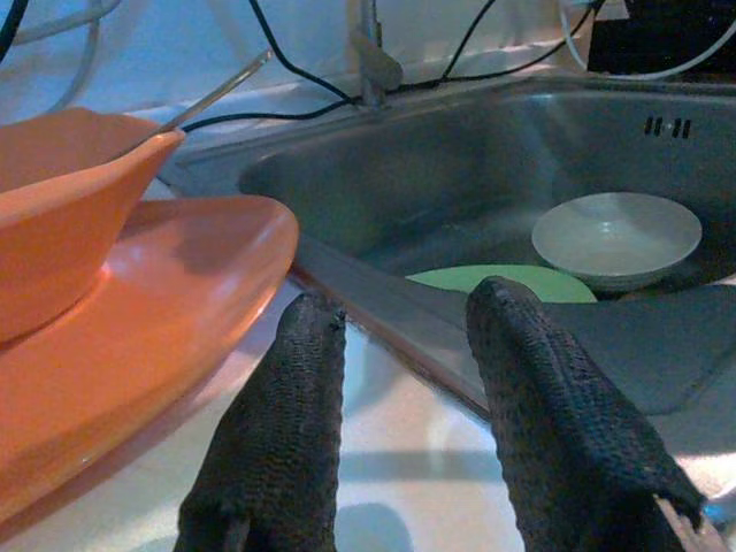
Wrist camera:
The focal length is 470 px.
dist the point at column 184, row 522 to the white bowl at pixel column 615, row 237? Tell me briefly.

Roughly 0.536 m.

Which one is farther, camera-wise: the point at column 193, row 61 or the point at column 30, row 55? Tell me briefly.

Probably the point at column 193, row 61.

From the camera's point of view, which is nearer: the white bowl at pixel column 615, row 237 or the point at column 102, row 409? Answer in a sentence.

I'd say the point at column 102, row 409.

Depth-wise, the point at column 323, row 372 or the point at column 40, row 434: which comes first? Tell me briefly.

Looks like the point at column 323, row 372.

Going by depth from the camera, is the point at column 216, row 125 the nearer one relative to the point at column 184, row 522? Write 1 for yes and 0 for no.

0

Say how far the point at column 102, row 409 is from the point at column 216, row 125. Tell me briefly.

approx 0.395 m

